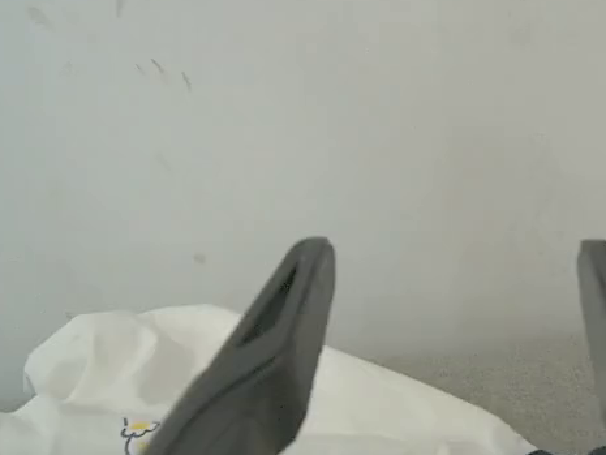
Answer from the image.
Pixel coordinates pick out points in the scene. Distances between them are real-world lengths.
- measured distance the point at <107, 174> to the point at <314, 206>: 168 millimeters.
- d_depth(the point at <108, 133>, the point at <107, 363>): 117 millimeters.
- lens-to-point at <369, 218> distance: 551 millimeters.
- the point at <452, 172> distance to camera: 522 millimeters.
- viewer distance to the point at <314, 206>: 555 millimeters.
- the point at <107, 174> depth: 572 millimeters.
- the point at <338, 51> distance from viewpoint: 495 millimeters.
